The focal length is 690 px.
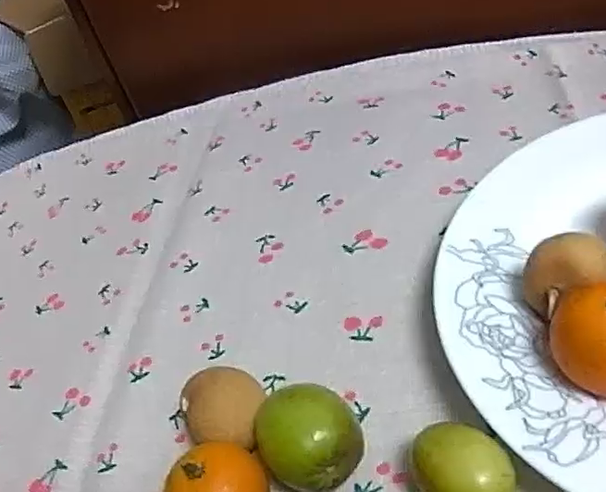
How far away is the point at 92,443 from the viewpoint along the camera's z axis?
236 mm

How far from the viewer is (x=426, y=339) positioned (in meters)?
0.23

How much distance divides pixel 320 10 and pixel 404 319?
0.23 meters

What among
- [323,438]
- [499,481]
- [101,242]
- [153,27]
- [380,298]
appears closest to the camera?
[499,481]

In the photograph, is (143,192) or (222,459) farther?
(143,192)

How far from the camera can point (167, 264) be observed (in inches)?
11.96

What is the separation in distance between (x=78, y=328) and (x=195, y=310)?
6.0cm

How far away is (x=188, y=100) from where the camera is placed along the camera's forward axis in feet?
1.49

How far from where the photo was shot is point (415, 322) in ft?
0.77

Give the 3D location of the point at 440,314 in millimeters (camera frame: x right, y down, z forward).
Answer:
(43, 21, 211)

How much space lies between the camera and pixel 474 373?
0.622ft

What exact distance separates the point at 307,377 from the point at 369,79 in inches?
8.19

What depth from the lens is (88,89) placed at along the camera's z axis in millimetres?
623

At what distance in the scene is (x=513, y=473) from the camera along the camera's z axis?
0.16m

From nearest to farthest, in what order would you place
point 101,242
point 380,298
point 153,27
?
point 380,298 < point 101,242 < point 153,27

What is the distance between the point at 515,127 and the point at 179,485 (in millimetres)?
222

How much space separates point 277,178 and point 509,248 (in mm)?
134

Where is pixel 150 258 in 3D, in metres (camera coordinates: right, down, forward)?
(-0.071, 0.004, 0.315)

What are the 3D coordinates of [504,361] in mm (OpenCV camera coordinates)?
(59, 32, 192)

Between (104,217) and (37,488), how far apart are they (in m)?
0.17

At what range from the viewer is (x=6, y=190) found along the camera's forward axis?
43.2 centimetres

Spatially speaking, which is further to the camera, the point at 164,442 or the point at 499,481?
the point at 164,442
